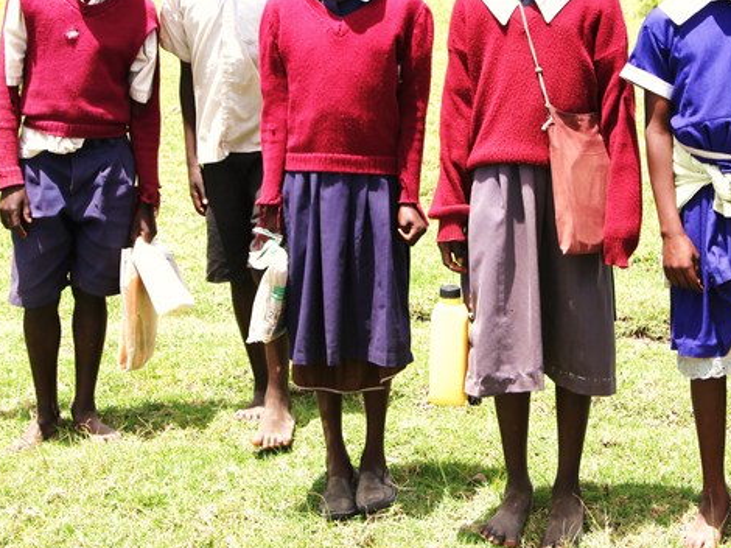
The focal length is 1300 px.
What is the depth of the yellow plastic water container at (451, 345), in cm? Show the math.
Edges: (449, 284), (447, 406)
True size ≈ 31.3 cm
Apparent size = sqrt((449 - 447)^2 + (406 - 284)^2) = 122 px
Distance = focal length * true size / apparent size = 1300 * 31.3 / 122 = 333.5 cm
